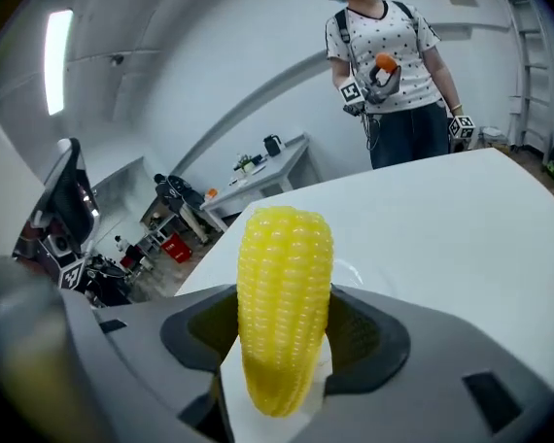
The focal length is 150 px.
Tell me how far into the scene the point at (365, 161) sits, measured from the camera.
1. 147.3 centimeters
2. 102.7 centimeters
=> 1.
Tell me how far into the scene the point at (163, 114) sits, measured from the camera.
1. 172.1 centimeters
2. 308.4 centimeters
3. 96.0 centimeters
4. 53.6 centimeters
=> 1.
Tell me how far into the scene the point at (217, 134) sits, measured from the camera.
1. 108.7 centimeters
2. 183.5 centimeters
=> 2.
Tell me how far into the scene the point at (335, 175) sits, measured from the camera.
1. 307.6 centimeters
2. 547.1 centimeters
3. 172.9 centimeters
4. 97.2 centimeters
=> 3.
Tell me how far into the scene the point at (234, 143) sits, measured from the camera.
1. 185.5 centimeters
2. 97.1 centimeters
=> 1.
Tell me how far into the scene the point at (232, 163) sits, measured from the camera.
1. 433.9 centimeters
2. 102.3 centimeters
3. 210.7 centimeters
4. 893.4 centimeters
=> 3.
